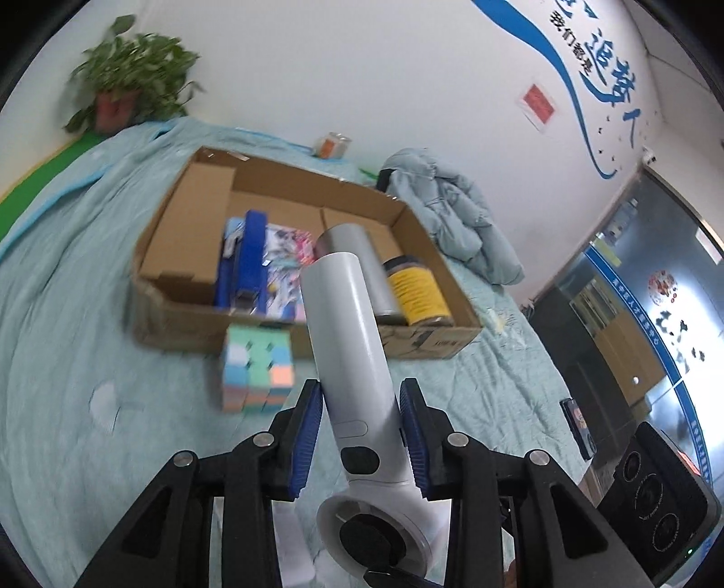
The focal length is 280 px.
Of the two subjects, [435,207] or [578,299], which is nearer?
[435,207]

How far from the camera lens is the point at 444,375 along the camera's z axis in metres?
0.400

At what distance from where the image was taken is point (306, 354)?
0.309 m

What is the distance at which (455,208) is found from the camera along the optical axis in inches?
26.96

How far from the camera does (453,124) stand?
36.79 inches

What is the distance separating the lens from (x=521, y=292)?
7.320ft

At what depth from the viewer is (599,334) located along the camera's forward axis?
1809 millimetres

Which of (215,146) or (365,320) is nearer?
(365,320)

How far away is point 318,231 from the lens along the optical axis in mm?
492

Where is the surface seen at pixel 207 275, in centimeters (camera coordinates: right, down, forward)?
(-14.8, -3.7, 23.5)

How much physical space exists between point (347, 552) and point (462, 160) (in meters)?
1.374

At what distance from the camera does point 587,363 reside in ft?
6.229

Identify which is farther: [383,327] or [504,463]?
[383,327]

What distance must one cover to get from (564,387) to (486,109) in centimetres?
113.6

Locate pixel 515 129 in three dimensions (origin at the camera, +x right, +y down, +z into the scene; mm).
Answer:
(745, -900, 982)

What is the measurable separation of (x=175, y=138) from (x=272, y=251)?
528 mm

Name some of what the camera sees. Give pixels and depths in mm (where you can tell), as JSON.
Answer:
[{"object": "teal bedspread", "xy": [68, 362]}, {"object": "cardboard box", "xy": [181, 290], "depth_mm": 228}, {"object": "white hair dryer", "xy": [358, 362], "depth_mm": 112}, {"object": "pastel cube", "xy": [258, 369], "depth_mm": 217}]

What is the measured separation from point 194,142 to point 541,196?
181.0 cm
